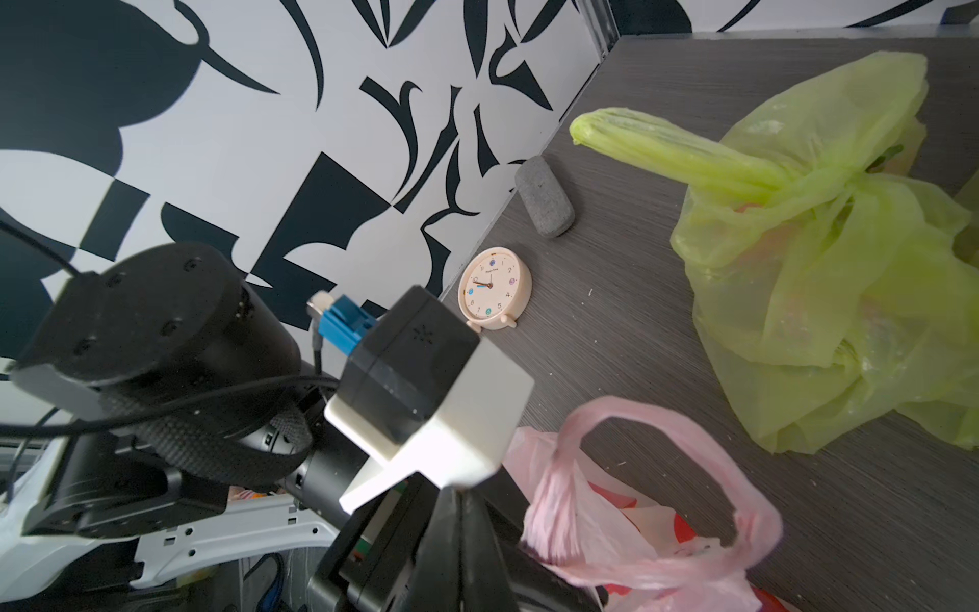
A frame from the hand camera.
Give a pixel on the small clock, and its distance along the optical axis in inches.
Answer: (x=495, y=291), 21.5 inches
